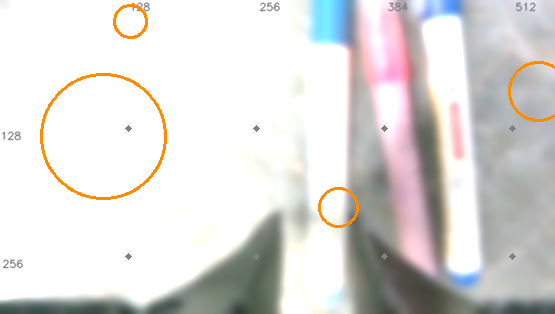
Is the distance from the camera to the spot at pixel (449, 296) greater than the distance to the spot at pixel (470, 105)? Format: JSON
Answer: {"answer": false}
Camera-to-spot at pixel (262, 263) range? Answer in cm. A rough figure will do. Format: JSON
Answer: {"answer_cm": 10}
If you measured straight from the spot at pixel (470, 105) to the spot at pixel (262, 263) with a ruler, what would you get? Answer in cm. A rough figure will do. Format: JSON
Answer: {"answer_cm": 9}
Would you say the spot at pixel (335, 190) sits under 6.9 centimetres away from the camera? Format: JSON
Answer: {"answer": false}
